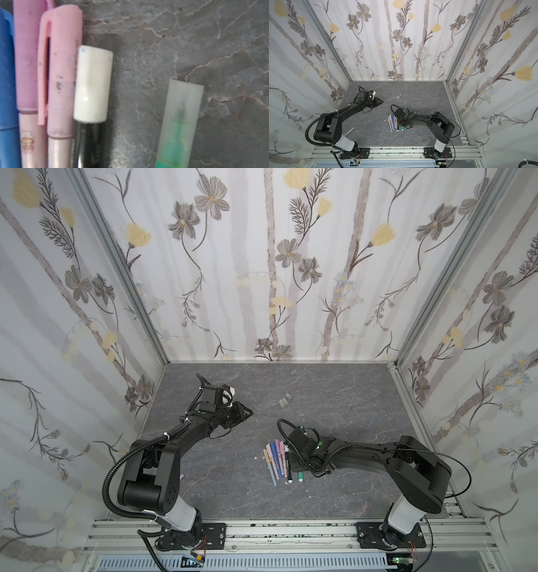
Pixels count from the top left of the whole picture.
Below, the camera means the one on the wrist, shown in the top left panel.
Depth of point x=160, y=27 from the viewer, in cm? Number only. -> 9.2
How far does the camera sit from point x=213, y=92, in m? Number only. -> 0.085
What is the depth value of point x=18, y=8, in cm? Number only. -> 9.5
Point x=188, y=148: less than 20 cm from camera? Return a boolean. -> True
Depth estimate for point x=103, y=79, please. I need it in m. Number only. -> 0.086
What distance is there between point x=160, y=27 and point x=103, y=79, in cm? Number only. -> 3.6
